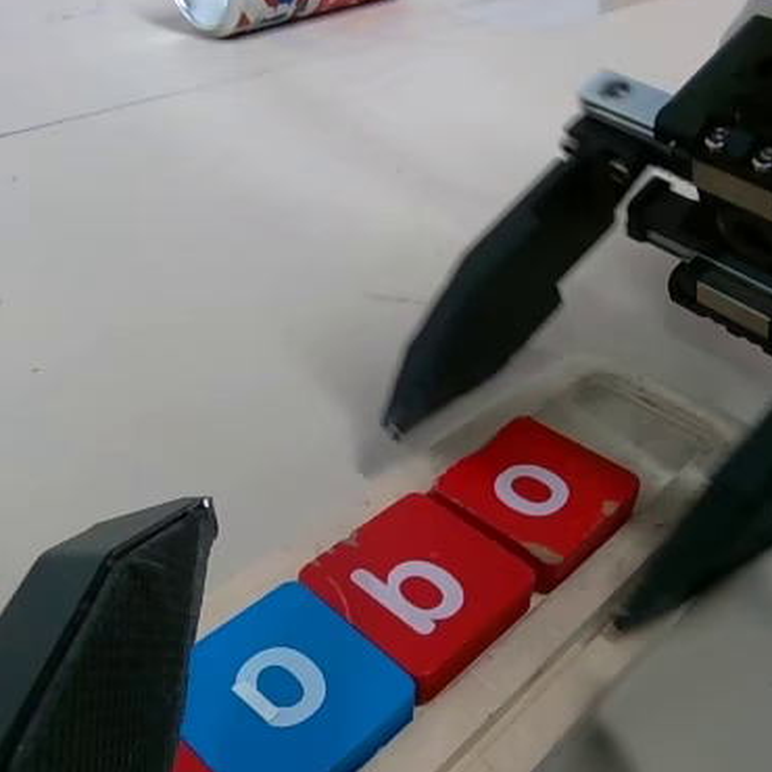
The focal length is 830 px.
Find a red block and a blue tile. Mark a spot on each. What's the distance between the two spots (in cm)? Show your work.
Red block: at (418, 579), depth ≈ 14.2 cm
Blue tile: at (293, 697), depth ≈ 12.3 cm
Difference across the image ≈ 2.4 cm
Depth difference = 14.2 - 12.3 = 1.9 cm
Straight-line distance = √(difference across the image² + depth difference²) = √(2.4² + 1.9²) = 3.1 cm
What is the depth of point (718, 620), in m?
0.151
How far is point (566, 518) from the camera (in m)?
0.154
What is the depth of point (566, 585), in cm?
14.9
